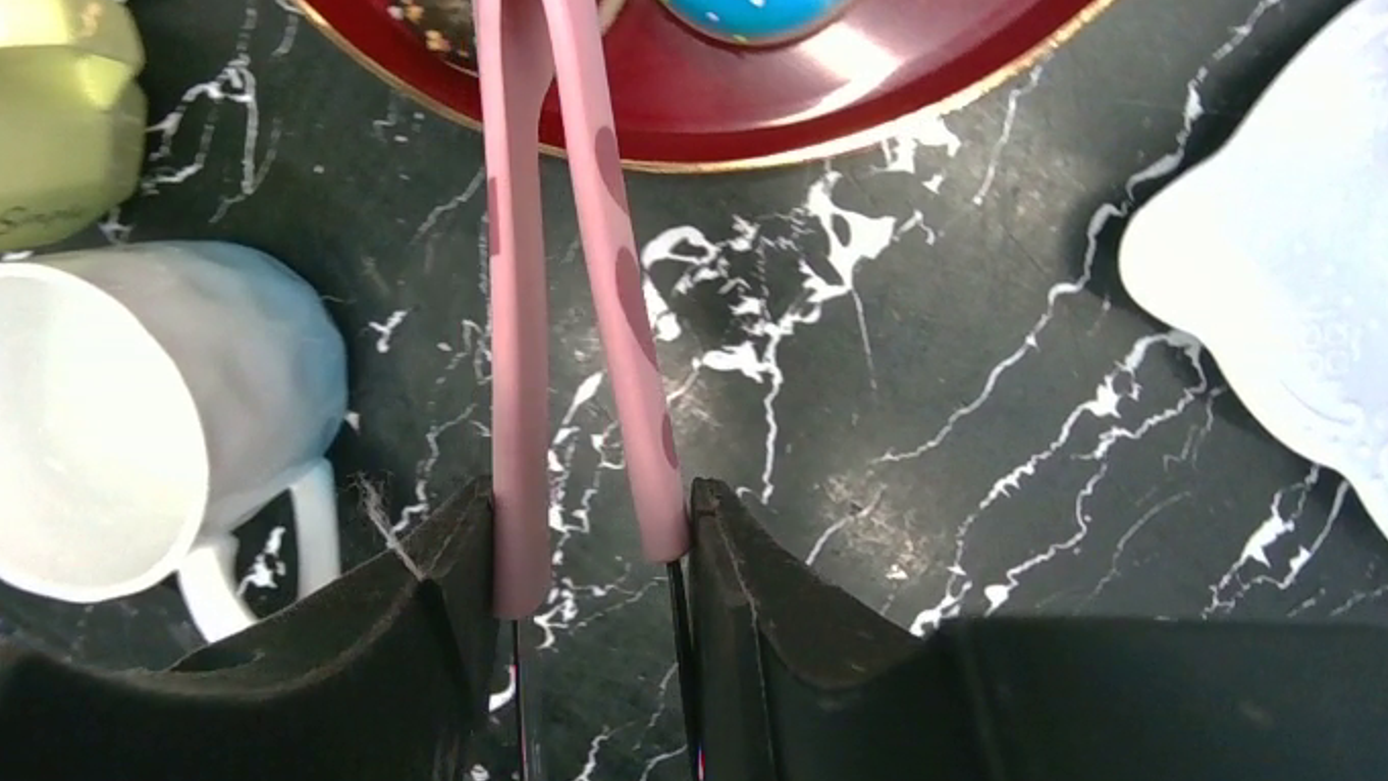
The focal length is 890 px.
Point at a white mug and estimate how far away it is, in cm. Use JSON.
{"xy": [115, 378], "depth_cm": 24.1}
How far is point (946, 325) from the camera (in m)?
0.263
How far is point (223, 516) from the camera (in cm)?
22.7
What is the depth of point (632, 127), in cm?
25.5
